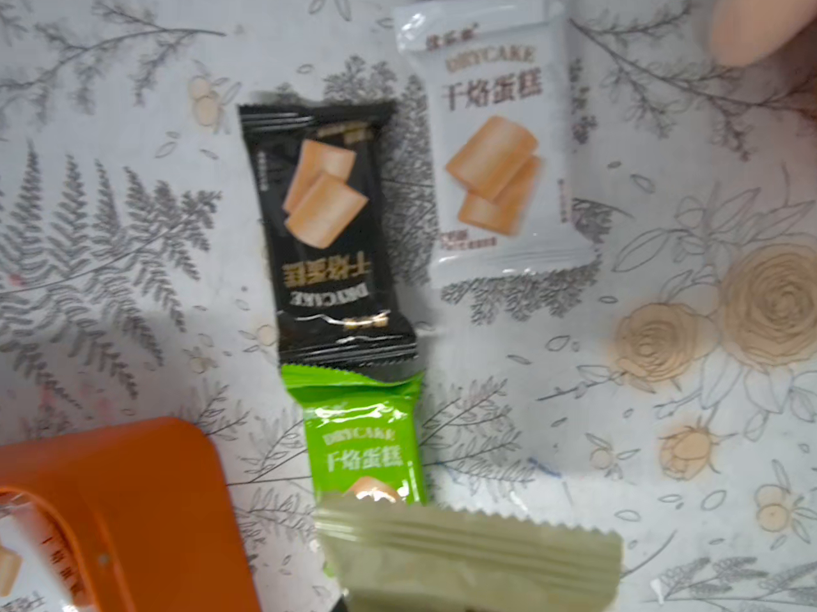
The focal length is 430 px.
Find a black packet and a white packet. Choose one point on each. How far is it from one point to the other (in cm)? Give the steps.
Black packet: pixel (345, 324), depth ≈ 14.7 cm
White packet: pixel (486, 53), depth ≈ 12.7 cm
Offset across the image ≈ 8.7 cm
Depth offset = 14.7 − 12.7 = 2.0 cm
Straight-line distance = √(offset across the image² + depth offset²) = √(8.7² + 2.0²) = 8.9 cm
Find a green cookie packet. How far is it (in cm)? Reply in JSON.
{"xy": [362, 441], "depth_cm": 15.5}
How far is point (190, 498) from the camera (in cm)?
16.5
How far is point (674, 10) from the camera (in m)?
0.133
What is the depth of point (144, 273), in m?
0.172
